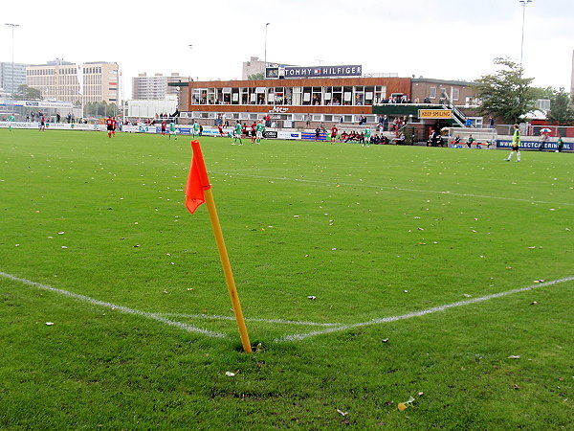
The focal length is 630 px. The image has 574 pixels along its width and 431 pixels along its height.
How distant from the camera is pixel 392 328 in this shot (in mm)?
6379

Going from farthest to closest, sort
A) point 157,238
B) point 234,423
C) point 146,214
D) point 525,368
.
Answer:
point 146,214, point 157,238, point 525,368, point 234,423

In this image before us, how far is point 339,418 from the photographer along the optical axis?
14.9 ft

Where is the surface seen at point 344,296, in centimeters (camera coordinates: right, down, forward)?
(68, 95, 746)

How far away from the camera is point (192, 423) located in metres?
4.43

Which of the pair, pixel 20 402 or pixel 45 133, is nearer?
pixel 20 402

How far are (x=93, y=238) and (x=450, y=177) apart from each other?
16.8 meters

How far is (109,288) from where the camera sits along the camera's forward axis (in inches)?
295

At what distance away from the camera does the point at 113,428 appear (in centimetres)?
433

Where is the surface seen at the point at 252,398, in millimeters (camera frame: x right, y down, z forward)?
(-265, 1392, 4816)

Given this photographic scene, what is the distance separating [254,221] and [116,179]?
28.9 feet

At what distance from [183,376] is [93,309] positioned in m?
2.00

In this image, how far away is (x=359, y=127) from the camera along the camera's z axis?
7444 centimetres

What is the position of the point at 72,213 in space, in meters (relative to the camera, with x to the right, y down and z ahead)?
(-4.42, -0.05, 13.03)

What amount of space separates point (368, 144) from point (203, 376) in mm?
56773

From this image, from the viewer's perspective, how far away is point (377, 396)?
4887 millimetres

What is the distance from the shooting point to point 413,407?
15.5ft

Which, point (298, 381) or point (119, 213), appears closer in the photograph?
point (298, 381)

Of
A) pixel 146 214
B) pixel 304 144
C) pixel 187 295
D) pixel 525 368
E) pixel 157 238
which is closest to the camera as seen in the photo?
pixel 525 368

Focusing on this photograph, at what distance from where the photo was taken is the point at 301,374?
5230 millimetres

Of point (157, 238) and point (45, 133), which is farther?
point (45, 133)

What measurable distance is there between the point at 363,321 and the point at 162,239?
4.86 meters

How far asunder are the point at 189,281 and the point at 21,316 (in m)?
2.16
